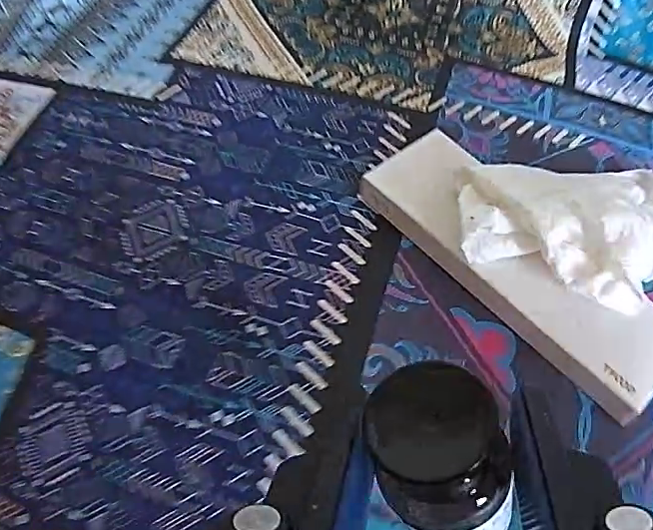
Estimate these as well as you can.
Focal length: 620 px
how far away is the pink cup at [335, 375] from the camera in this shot Pink cup not visible.
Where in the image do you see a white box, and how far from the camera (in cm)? [525, 278], 24.7 centimetres
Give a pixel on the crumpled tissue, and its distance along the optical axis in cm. [575, 224], 23.8 centimetres
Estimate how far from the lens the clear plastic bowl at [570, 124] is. Not visible.
